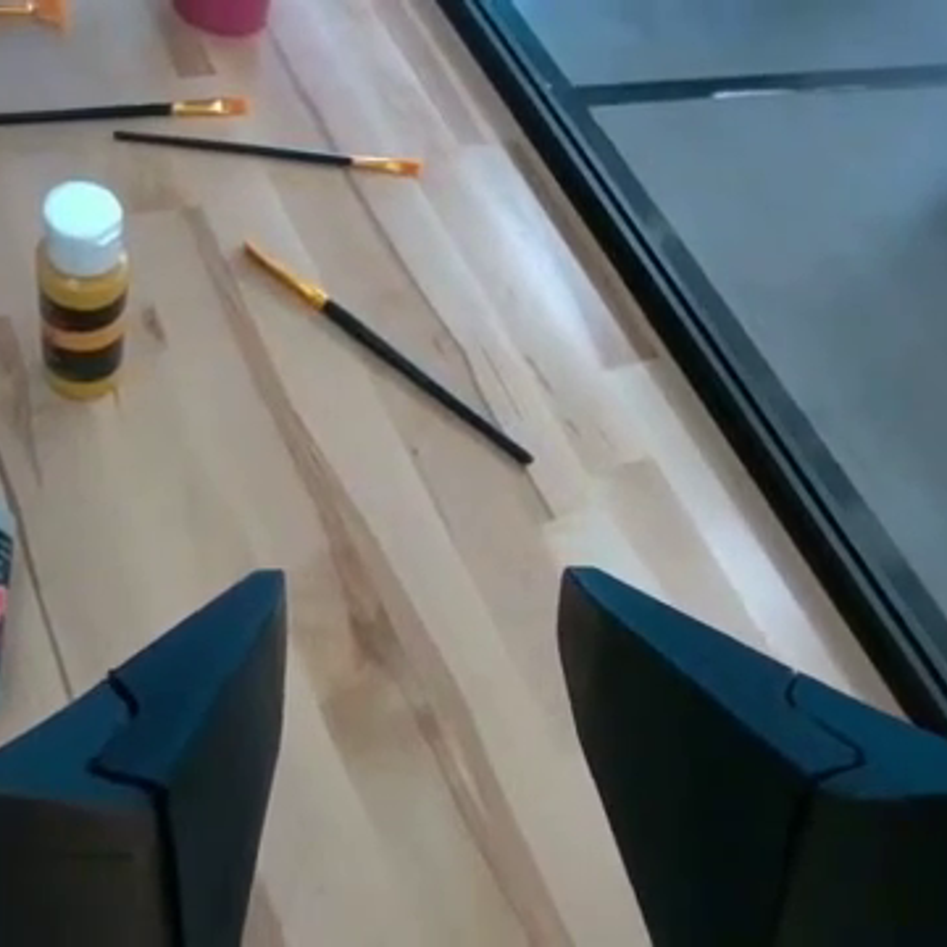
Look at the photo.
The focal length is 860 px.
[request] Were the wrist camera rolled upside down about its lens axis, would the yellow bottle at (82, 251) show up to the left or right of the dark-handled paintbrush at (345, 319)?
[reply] right
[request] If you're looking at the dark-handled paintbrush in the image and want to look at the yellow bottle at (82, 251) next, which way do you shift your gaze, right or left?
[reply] left
